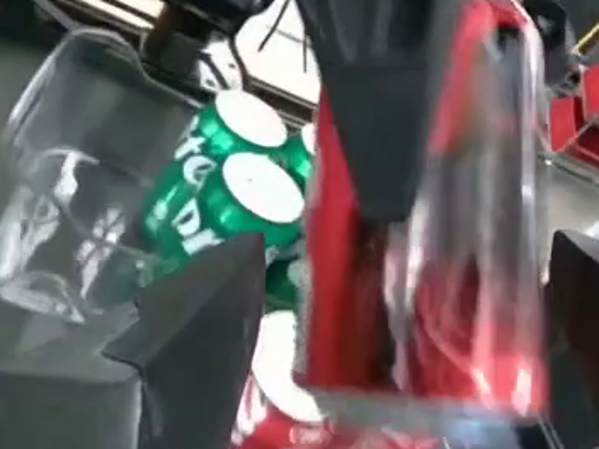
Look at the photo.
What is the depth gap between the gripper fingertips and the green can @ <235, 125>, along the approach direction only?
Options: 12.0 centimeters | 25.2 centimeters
25.2 centimeters
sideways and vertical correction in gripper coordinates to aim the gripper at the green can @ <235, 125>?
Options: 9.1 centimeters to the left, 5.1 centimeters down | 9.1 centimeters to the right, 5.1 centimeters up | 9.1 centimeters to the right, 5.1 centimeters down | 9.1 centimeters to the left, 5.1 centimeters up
9.1 centimeters to the left, 5.1 centimeters down
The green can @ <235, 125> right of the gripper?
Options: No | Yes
No
